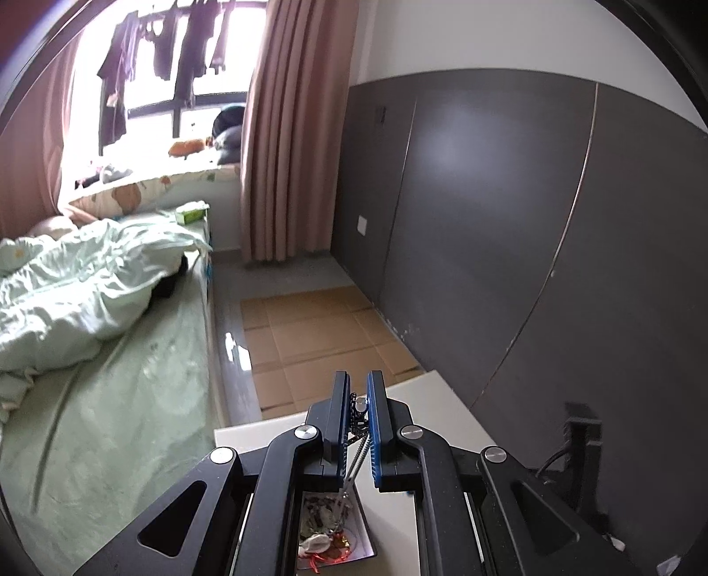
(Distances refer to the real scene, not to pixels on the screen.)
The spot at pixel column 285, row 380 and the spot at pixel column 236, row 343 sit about 304 millimeters from each other.
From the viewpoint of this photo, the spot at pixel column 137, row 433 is 309 millimeters away.
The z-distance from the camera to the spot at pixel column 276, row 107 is 1087 millimeters.
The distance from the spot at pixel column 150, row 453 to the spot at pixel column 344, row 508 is 310 millimeters.
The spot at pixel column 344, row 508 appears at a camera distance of 293 millimeters.
